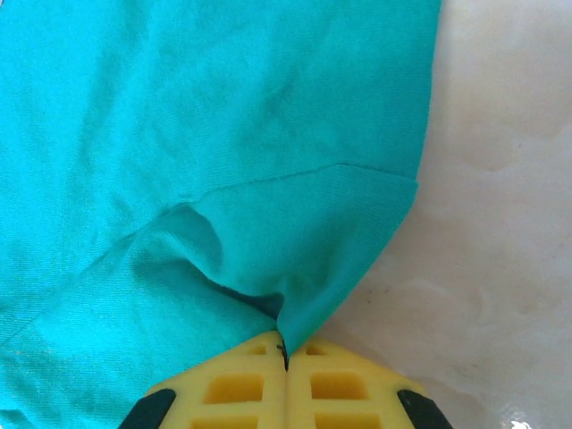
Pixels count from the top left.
Input: What is the direct line distance between the spot at column 121, row 185 and the spot at column 161, row 53? (Unit: centimetres) Tell me briefly.
Output: Just about 4.0 cm.
Input: Give the depth of the spot at column 164, row 59 relative to the camera. (Unit: centimetres) Tell me briefly.
Output: I'd say 10.0 cm.
Input: Where along the depth axis is the spot at column 84, row 401, counting from the camera? (Unit: centimetres) Tell me briefly.
Output: I'd say 11.7 cm.
Input: How far away does the spot at column 121, row 185 sit from the point where this was shot? (Unit: centimetres) Tell me briefly.
Output: Estimated at 10.7 cm.
Input: Could you check if the spot at column 161, row 53 is closer to the camera than 6.1 cm?
Output: No
Input: Checking: how far is the spot at column 84, row 401 from the spot at column 483, row 57? (Unit: centimetres) Tell me briefly.
Output: ~15.5 cm
